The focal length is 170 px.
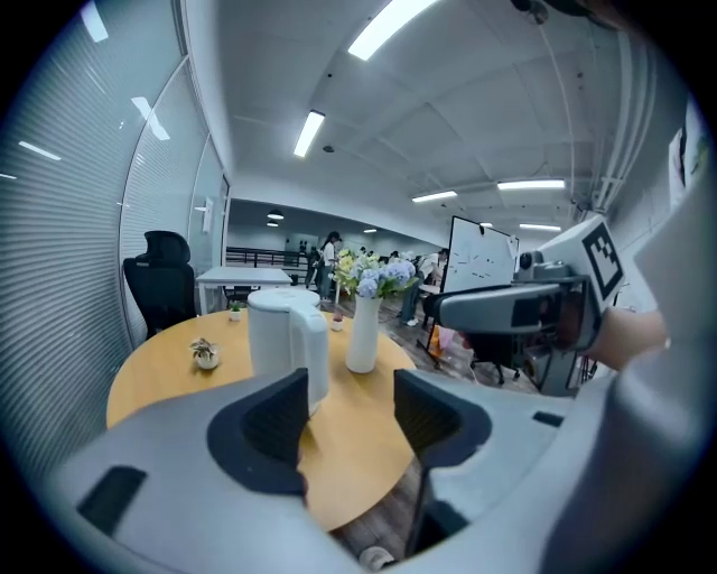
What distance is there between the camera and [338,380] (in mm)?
433

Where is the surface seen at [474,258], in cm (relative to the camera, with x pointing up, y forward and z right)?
(33.7, 174.2, 136.7)

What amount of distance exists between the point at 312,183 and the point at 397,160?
6.929 feet

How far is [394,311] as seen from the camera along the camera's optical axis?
354.7 cm

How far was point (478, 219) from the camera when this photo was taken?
5.040 metres

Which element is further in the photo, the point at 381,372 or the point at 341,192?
the point at 341,192

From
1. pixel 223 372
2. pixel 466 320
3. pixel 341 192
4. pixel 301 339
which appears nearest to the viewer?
pixel 466 320

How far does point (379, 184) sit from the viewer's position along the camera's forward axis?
4331 mm

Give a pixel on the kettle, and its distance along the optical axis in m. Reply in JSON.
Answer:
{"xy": [285, 339], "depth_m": 0.243}

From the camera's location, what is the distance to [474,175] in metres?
3.227

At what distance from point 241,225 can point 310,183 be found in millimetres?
2418

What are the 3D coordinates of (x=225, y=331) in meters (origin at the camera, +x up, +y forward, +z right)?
(-0.179, 0.571, -0.535)

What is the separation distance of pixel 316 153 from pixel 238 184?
1.904m

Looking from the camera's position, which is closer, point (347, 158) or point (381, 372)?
point (381, 372)

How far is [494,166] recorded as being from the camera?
2.618 meters

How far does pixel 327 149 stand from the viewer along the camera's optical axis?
7.296 ft

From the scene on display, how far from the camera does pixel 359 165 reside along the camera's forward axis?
3.839m

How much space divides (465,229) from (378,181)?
3.582 metres
